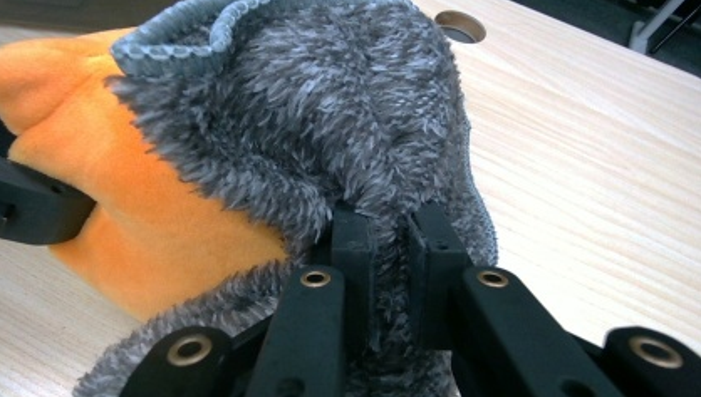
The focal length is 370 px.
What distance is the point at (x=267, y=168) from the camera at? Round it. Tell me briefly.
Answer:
Around 0.09 m.
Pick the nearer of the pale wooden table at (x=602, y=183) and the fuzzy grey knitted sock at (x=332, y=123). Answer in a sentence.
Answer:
It looks like the fuzzy grey knitted sock is nearer.
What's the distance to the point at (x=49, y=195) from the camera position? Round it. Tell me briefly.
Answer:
Somewhere near 0.09 m.
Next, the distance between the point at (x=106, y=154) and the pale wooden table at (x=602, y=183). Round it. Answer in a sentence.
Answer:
That's roughly 0.30 m.
